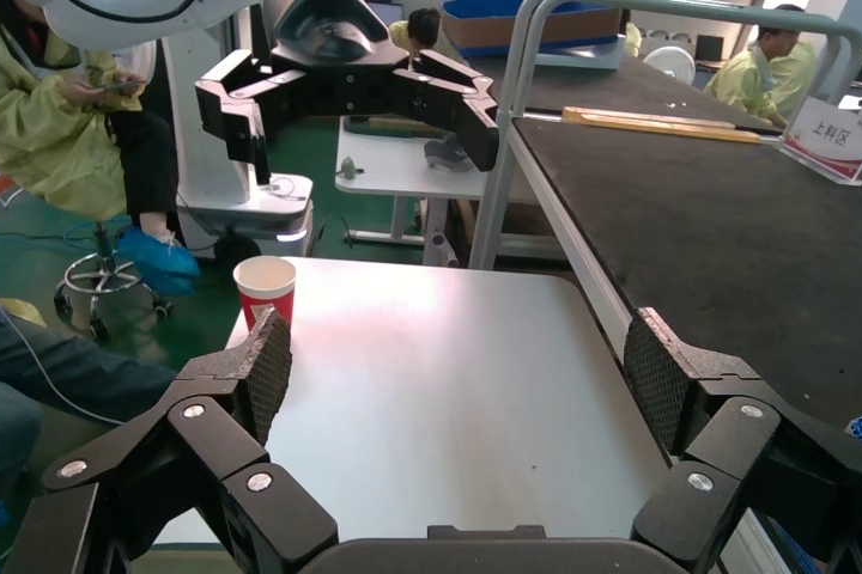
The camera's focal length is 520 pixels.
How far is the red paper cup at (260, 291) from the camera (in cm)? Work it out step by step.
True size ≈ 8.0 cm
Opposite edges: (239, 296), (294, 285)
Size in the image = √((294 - 239)² + (296 - 285)²) = 56 px
Distance = focal length × true size / size in the image = 520 × 8.0 / 56 = 74.3 cm
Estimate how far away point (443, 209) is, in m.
1.641
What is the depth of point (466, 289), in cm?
89.9
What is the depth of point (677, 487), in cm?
7.9
